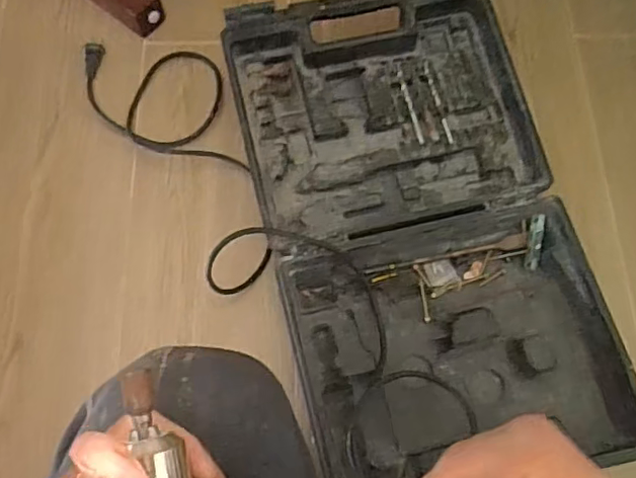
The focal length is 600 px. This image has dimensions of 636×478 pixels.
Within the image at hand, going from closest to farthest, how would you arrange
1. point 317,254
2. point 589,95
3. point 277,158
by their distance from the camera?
point 317,254 < point 277,158 < point 589,95

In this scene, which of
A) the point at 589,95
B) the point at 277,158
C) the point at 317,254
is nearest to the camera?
the point at 317,254

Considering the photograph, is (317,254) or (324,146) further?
(324,146)

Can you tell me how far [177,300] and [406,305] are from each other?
270 mm

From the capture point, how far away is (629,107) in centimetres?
79.0

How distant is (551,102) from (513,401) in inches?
16.13

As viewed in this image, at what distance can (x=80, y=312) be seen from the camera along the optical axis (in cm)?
70.4

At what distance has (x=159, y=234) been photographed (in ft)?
2.432

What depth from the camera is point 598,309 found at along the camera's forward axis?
638mm

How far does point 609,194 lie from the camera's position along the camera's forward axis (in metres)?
0.761

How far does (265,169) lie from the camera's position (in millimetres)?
719

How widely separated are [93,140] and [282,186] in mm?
259

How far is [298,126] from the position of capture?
30.01 inches

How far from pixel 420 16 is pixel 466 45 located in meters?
0.074

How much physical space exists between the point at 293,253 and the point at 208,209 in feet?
0.493

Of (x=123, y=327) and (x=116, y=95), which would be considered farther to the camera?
(x=116, y=95)

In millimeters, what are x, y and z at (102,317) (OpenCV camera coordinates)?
(-254, 93, 703)

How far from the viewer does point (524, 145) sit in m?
0.733

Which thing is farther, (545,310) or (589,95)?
(589,95)

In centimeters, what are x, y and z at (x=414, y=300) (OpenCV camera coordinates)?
(11.2, 7.1, 69.3)

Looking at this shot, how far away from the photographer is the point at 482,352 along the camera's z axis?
0.669 meters

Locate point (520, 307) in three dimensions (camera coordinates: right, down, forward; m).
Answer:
(0.235, 0.079, 0.692)

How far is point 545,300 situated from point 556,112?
27.3cm
